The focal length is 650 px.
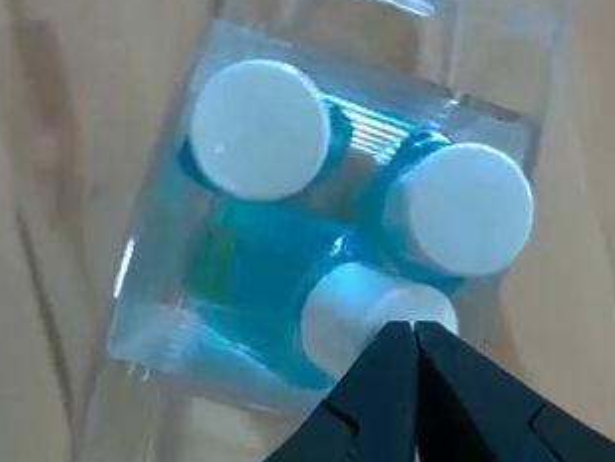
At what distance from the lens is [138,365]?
199mm

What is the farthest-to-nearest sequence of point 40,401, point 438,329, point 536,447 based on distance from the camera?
point 40,401, point 438,329, point 536,447

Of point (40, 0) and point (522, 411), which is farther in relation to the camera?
point (40, 0)

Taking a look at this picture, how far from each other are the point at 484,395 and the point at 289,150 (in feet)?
0.191

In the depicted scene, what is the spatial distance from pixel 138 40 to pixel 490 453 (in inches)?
6.81

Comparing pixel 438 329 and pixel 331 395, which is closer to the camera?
pixel 331 395

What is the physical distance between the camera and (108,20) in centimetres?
20.1

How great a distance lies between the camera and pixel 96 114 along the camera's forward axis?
200mm

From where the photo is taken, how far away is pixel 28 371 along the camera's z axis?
0.647 ft

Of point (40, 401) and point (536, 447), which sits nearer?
point (536, 447)

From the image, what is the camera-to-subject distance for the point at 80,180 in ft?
0.654

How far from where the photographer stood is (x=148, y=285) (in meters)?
0.199

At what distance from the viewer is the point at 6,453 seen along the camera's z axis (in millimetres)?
196

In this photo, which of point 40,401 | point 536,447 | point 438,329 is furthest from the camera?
point 40,401

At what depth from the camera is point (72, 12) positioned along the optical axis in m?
0.200

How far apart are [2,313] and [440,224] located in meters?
0.145

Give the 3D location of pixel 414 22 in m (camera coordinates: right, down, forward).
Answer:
(0.035, -0.066, 0.205)

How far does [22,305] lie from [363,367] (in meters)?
0.145

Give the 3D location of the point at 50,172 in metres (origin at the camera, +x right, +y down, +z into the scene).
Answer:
(-0.076, -0.017, 0.199)

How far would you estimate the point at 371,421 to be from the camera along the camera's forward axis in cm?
6.9

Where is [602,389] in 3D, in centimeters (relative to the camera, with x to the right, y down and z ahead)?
(9.8, 5.3, 20.6)

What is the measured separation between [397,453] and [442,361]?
0.085ft

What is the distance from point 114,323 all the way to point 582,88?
0.166 metres
